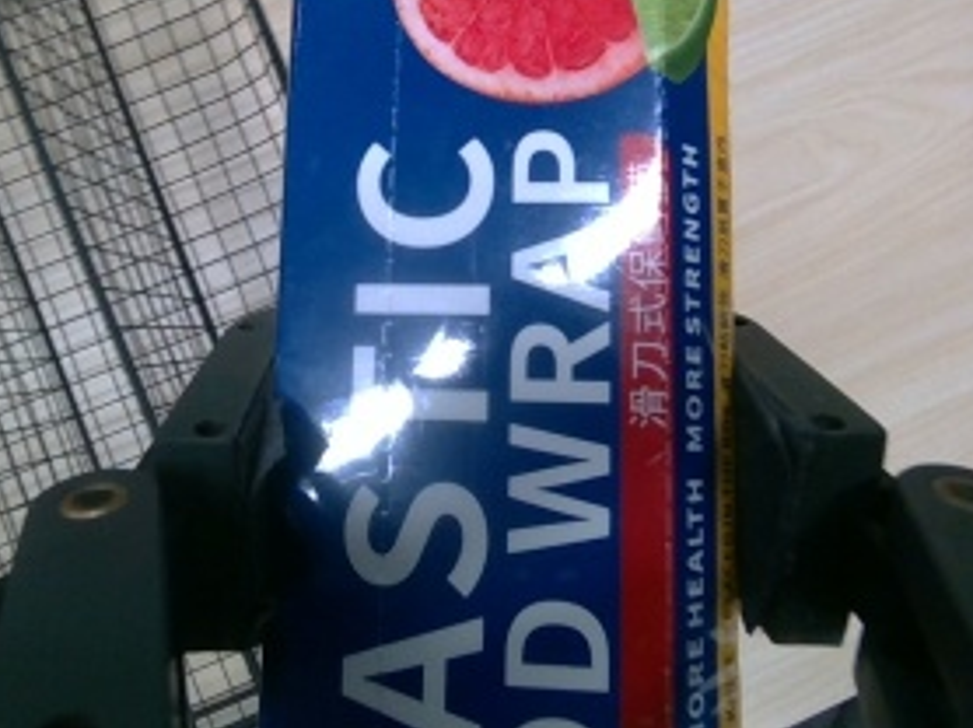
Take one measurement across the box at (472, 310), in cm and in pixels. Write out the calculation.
Real span ~ 4.8 cm
Edges: (279, 305), (730, 318)
Apparent span = sqrt((730 - 279)**2 + (318 - 305)**2) = 451 px
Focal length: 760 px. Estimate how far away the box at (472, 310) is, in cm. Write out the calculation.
Distance from the camera = focal length * real span / apparent span = 760 * 4.8 / 451 = 8.1 cm
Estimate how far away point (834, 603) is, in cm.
7.4
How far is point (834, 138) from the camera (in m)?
0.37
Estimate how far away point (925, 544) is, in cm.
6.1
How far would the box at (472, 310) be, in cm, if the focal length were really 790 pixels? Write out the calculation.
Distance from the camera = focal length * real span / apparent span = 790 * 4.8 / 451 = 8.4 cm
